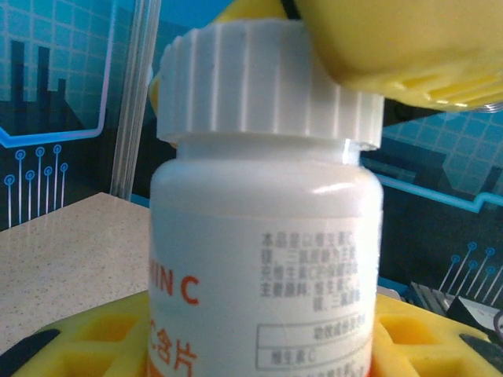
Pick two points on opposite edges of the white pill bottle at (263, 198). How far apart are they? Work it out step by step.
Actual span ≈ 4.2 cm
Edges: (150, 197), (382, 201)
Span in pixels = √((382 - 150)² + (201 - 197)²) = 232 px
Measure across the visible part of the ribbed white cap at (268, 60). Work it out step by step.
Actual span ≈ 1.7 cm
Edges: (266, 135), (270, 19)
Span in pixels = √((270 - 266)² + (135 - 19)²) = 116 px
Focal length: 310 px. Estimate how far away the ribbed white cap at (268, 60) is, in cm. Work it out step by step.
Depth = focal length · actual span / span in pixels = 310 · 1.7 / 116 = 4.5 cm
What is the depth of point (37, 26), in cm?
45.0
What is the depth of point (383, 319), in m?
0.068
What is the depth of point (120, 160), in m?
0.734
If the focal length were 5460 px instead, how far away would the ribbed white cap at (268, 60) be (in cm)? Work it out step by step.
Depth = focal length · actual span / span in pixels = 5460 · 1.7 / 116 = 80.0 cm
